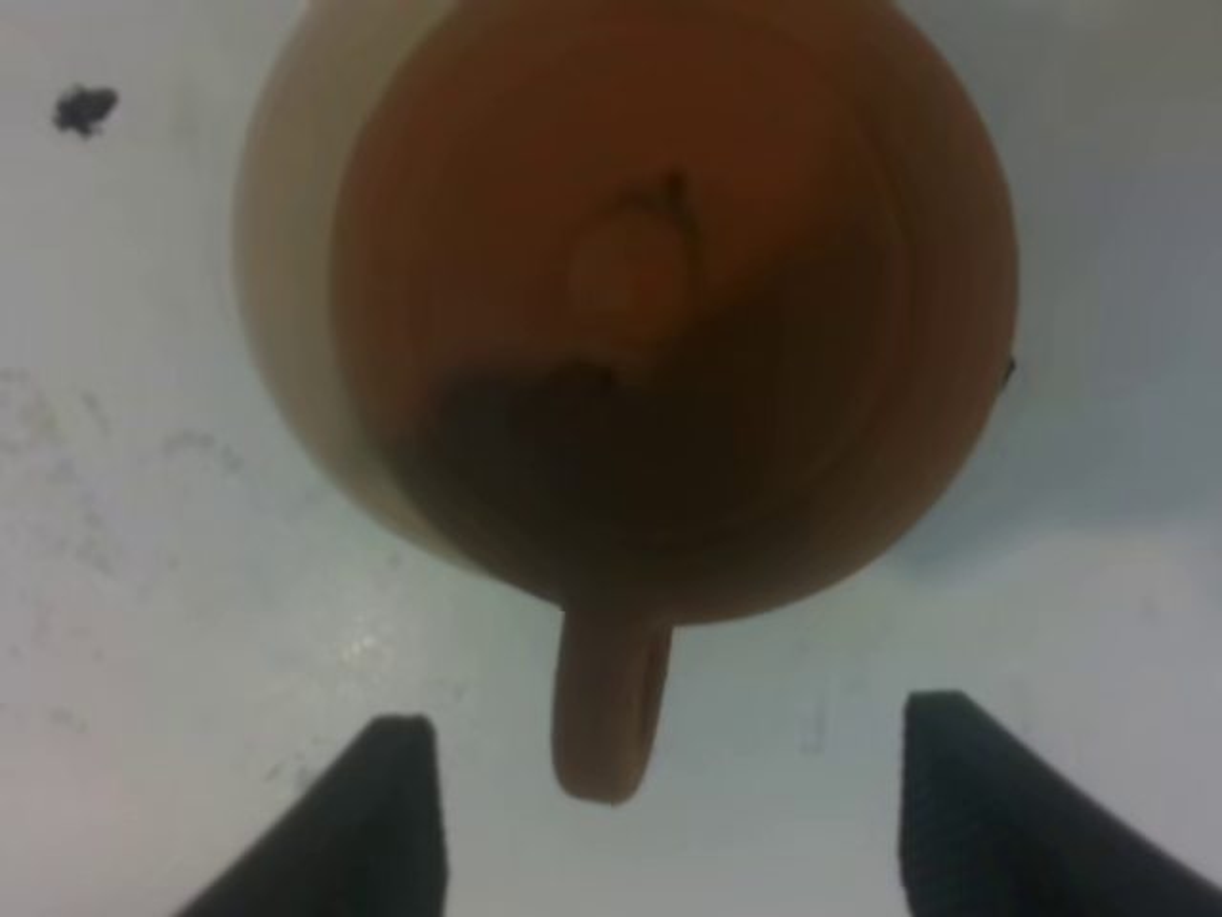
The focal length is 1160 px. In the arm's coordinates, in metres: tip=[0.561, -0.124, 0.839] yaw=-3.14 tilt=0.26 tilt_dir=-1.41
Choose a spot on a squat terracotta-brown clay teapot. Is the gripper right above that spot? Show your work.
Squat terracotta-brown clay teapot: at (673, 256)
Where the gripper would land: (637, 679)
Error right in the image ~ 0.002 m
Error up in the image ~ 0.051 m
Image right, in the arm's axes = (cos(yaw), sin(yaw)) = (cos(-3.14), sin(-3.14)) = (-1.000, -0.002)
Image up, in the arm's axes = (-sin(yaw), cos(yaw)) = (0.002, -1.000)
Move = error right * image right + error up * image up = 0.002 * (-1.000, -0.002) + 0.051 * (0.002, -1.000) = (-0.002, -0.051) m
Goal = tip + move = (0.561, -0.124) + (-0.002, -0.051) = (0.559, -0.175) m
Distance to move = sqrt((-0.002)**2 + (-0.051)**2) = 0.051 m
Lined up (within 0.02 m)? 0.051 >= 0.02, so no
